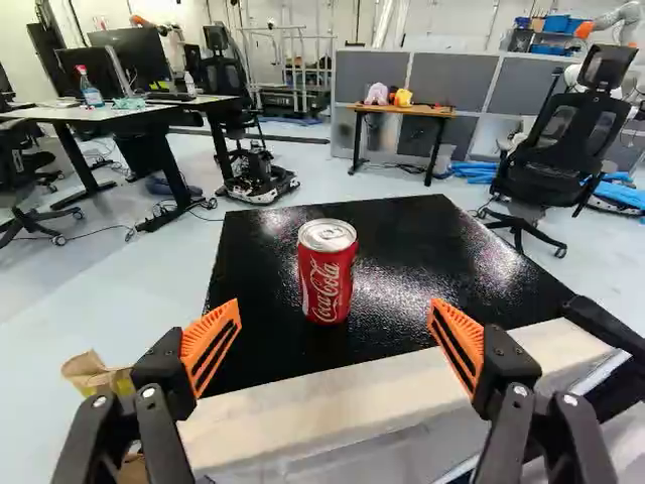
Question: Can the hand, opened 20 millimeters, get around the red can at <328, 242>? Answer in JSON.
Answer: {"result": false}

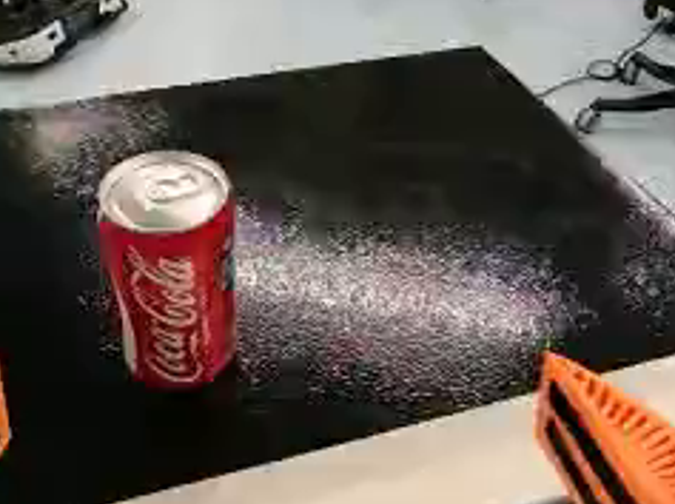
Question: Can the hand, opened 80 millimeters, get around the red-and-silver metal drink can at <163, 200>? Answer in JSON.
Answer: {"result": true}

